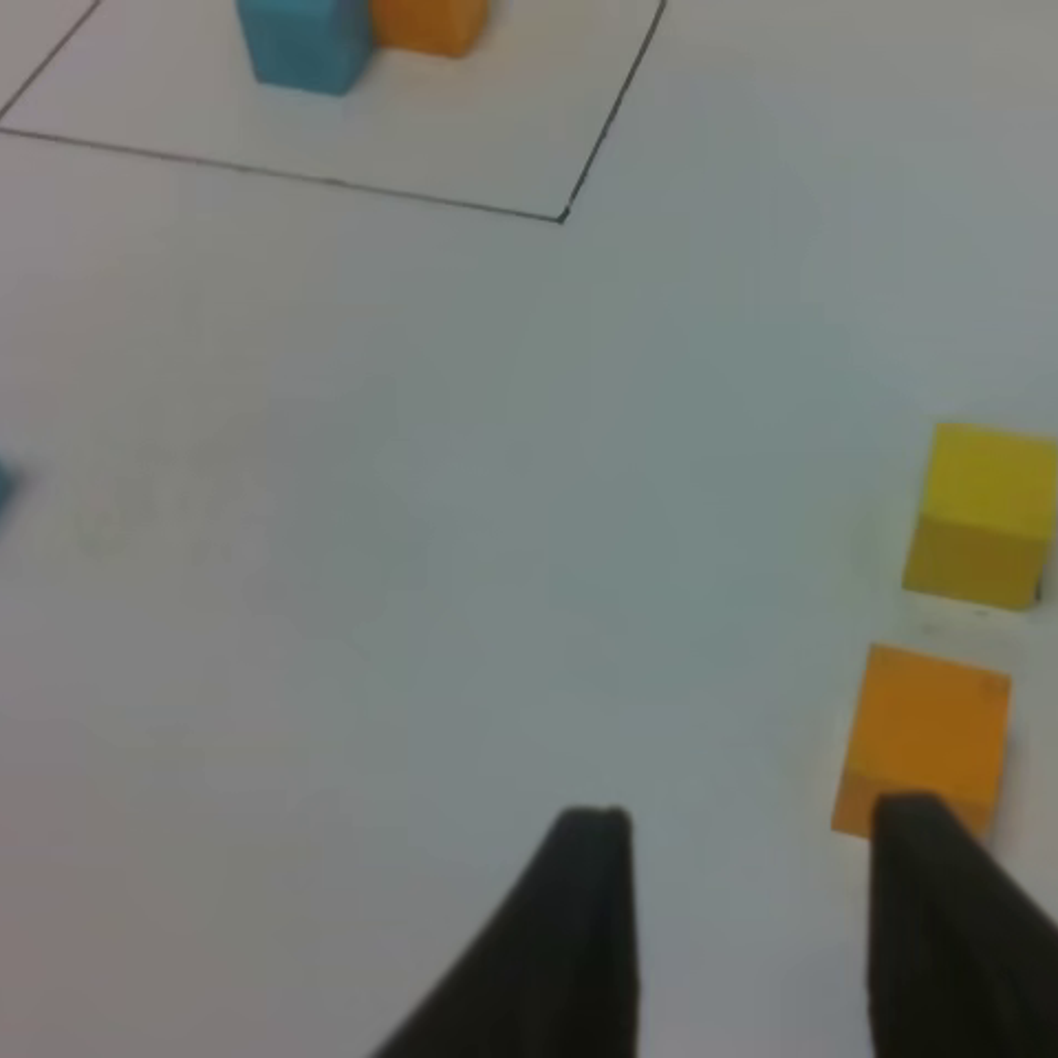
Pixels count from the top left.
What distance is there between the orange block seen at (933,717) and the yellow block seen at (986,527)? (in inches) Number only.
2.7

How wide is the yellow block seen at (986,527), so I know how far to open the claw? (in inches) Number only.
1.6

